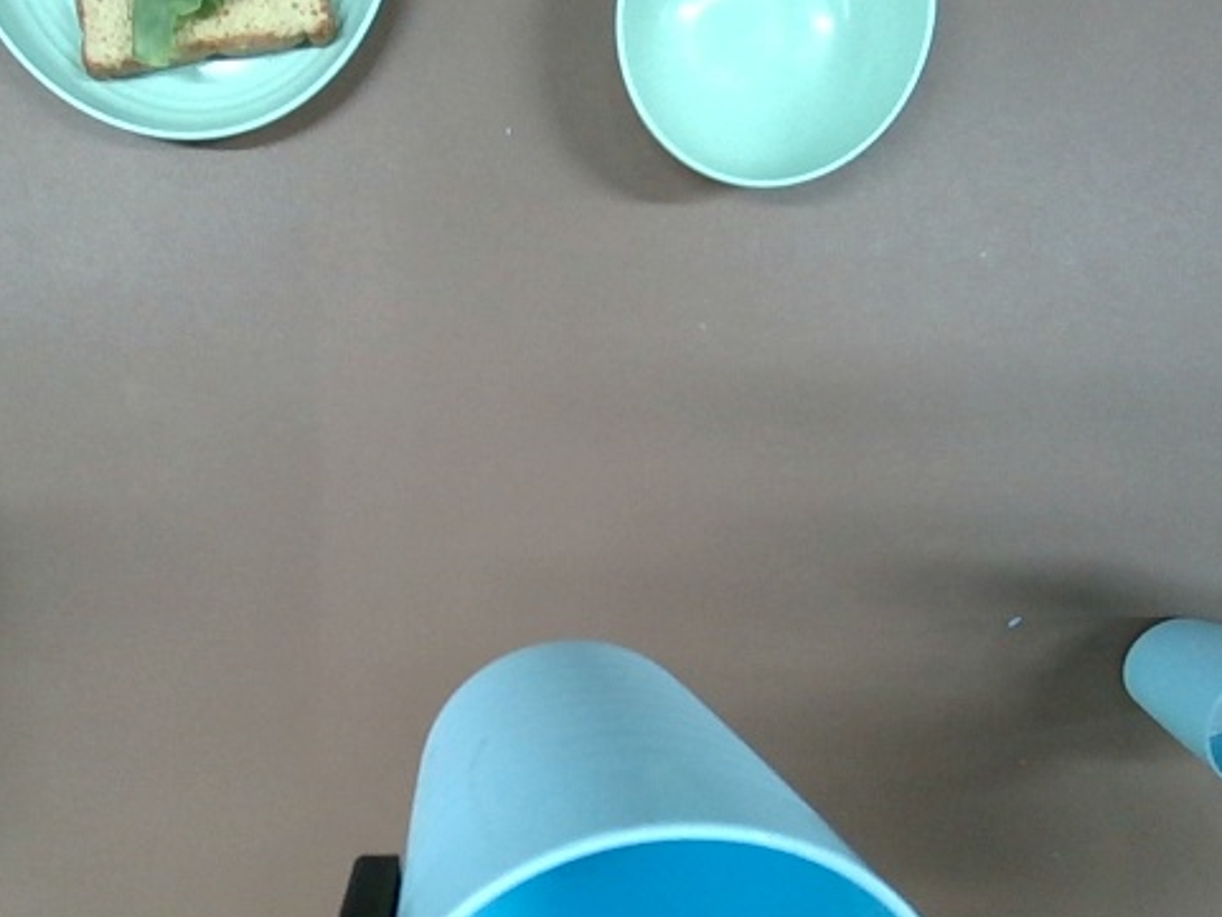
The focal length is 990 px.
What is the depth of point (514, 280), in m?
0.494
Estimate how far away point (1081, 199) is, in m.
0.485
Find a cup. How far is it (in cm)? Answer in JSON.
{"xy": [603, 844], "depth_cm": 10.7}
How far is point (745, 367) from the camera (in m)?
0.507
